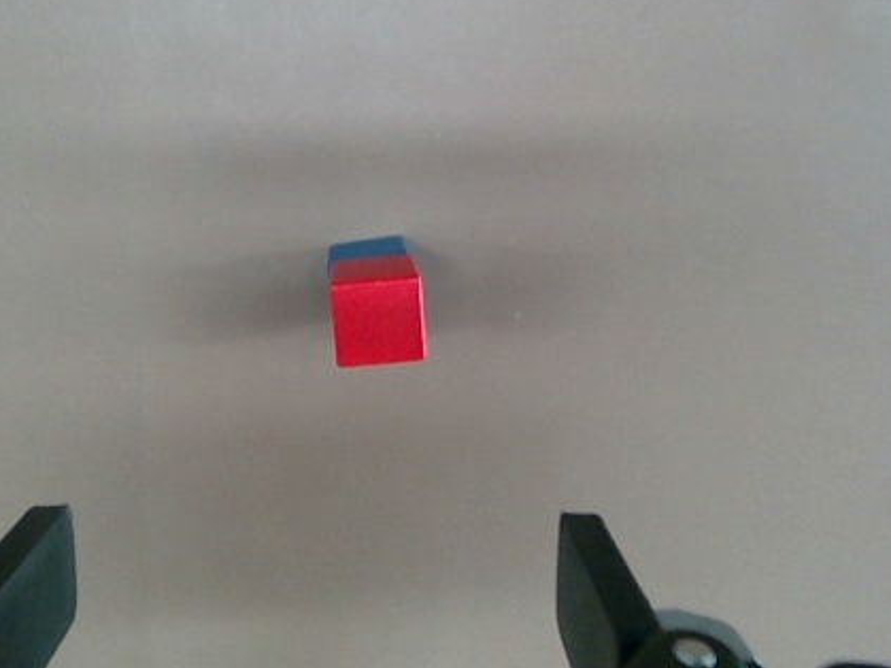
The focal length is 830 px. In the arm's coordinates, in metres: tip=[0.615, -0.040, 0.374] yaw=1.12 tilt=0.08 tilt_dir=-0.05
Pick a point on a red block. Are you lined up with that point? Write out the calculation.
Red block: pixel (379, 307)
Going straight down, the gripper lands at: (335, 211)
Gap right in the picture ~ 0.023 m
Gap up in the picture ~ -0.037 m
Picture right, in the arm's axes = (cos(yaw), sin(yaw)) = (cos(1.12), sin(1.12)) = (0.436, 0.900)
Picture up, in the arm's axes = (-sin(yaw), cos(yaw)) = (-0.900, 0.436)
Move = gap right * picture right + gap up * picture up = 0.023 * (0.436, 0.900) + (-0.037) * (-0.900, 0.436) = (0.043, 0.005) m
Goal = tip + move = (0.615, -0.040) + (0.043, 0.005) = (0.658, -0.035) m
Distance to move = sqrt(0.043**2 + 0.005**2) = 0.043 m
Lined up (within 0.02 m)? 0.043 >= 0.02, so no
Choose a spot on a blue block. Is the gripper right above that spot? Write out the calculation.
Blue block: pixel (368, 249)
Going straight down, the gripper lands at: (335, 211)
Gap right in the picture ~ 0.020 m
Gap up in the picture ~ -0.019 m
Picture right, in the arm's axes = (cos(yaw), sin(yaw)) = (cos(1.12), sin(1.12)) = (0.436, 0.900)
Picture up, in the arm's axes = (-sin(yaw), cos(yaw)) = (-0.900, 0.436)
Move = gap right * picture right + gap up * picture up = 0.020 * (0.436, 0.900) + (-0.019) * (-0.900, 0.436) = (0.026, 0.010) m
Goal = tip + move = (0.615, -0.040) + (0.026, 0.010) = (0.641, -0.030) m
Distance to move = sqrt(0.026**2 + 0.010**2) = 0.028 m
Lined up (within 0.02 m)? 0.028 >= 0.02, so no
